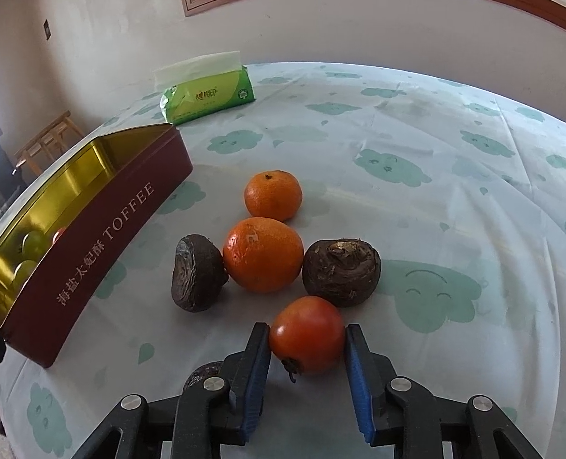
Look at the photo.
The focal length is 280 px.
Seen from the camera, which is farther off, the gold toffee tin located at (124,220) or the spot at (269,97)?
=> spot at (269,97)
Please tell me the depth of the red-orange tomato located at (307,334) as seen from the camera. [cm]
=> 9.9
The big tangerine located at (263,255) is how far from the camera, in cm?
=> 12.8
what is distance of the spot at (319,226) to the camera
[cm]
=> 18.0
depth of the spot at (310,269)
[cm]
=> 13.2
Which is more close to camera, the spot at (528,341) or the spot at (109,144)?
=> spot at (528,341)
